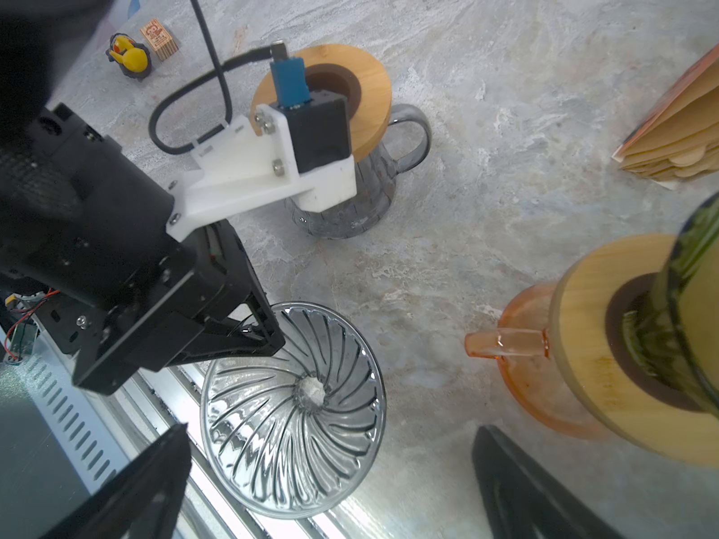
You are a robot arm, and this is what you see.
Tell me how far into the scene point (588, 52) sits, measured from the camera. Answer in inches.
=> 13.1 inches
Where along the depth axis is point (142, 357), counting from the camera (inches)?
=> 4.3 inches
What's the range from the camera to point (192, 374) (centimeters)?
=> 26.6 centimeters
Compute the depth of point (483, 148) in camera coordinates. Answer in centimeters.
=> 31.0 centimeters
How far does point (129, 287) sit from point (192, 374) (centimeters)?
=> 18.4 centimeters
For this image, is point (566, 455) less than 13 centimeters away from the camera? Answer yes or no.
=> No
